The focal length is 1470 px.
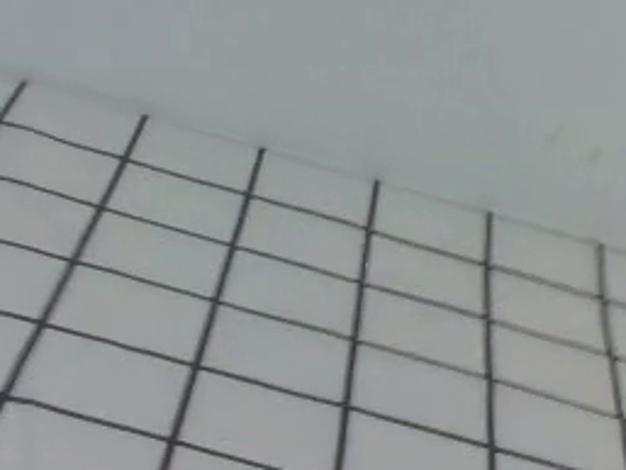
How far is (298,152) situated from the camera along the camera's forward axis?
0.614m

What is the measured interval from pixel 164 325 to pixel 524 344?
0.136 meters

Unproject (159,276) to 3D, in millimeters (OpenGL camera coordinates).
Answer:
(-52, -14, -509)

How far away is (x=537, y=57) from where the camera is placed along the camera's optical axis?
1.920 feet

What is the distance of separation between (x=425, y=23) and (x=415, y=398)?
0.548 feet

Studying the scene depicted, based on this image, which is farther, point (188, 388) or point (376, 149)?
point (376, 149)

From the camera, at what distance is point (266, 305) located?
0.511 meters

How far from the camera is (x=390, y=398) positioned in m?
0.484

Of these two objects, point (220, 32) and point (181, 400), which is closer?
point (181, 400)

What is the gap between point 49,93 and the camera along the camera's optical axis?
0.604m

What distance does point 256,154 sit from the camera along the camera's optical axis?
60.6cm

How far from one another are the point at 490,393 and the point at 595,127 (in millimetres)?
150

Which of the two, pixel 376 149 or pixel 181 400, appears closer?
pixel 181 400

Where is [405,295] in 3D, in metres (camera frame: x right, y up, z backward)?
(0.034, -0.023, -0.542)

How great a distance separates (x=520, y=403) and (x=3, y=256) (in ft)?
0.591

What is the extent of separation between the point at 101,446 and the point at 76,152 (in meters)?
0.174

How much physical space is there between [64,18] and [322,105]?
108mm

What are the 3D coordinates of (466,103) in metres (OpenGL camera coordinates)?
(0.063, 0.054, -0.597)

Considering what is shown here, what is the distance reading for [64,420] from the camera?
431mm

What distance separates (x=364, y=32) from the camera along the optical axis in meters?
0.585

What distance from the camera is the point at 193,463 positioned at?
42.9 centimetres
